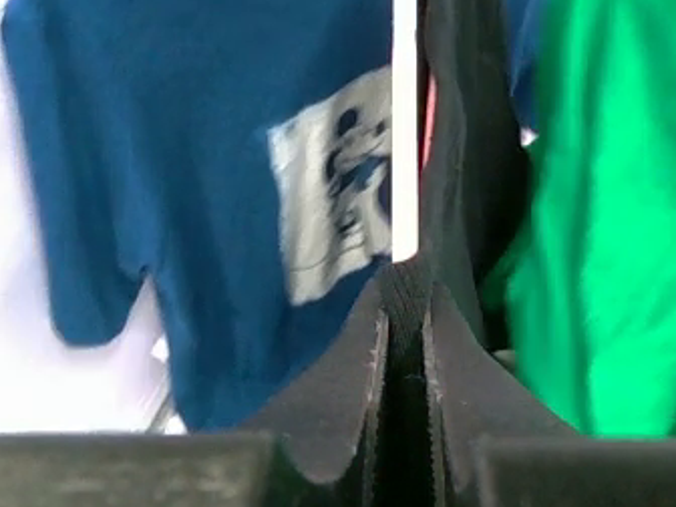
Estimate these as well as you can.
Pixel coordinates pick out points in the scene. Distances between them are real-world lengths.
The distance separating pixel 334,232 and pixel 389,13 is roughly 19 cm.
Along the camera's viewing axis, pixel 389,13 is 54 cm out.
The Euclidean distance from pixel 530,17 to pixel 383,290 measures 53 cm.
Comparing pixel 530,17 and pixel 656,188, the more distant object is pixel 530,17.
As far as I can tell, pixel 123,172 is 47 cm from the camera.
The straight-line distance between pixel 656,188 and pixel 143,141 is 29 cm.
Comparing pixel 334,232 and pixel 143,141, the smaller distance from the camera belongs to pixel 143,141.
